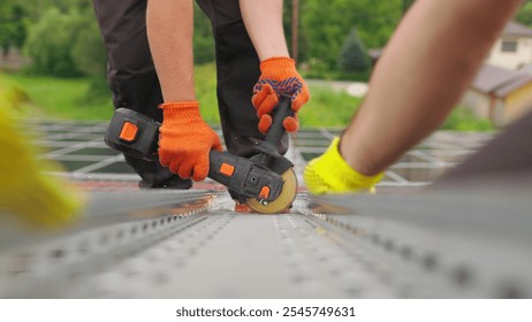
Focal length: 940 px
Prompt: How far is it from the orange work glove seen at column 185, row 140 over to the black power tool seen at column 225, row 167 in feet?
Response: 0.3

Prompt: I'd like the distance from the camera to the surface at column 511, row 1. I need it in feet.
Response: 3.5

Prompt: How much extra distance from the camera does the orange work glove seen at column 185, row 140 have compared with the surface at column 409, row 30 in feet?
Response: 2.1

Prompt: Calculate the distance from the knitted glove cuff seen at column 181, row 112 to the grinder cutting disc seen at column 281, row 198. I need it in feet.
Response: 0.9

